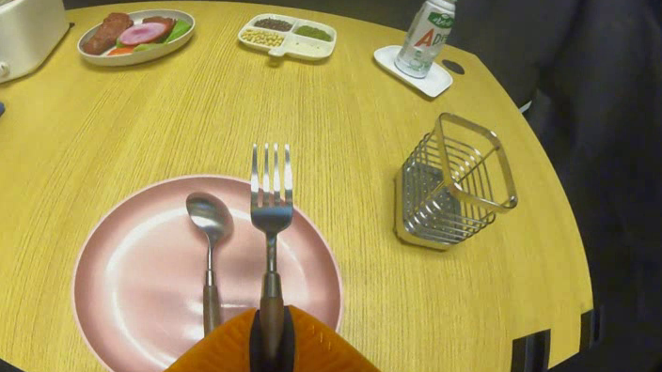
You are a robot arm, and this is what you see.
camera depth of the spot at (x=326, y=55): 43.5 centimetres
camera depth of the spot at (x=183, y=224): 22.2 centimetres
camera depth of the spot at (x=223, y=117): 31.7 centimetres
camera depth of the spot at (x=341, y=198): 29.8 centimetres
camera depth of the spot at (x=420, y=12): 41.8 centimetres
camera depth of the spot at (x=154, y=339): 16.1 centimetres
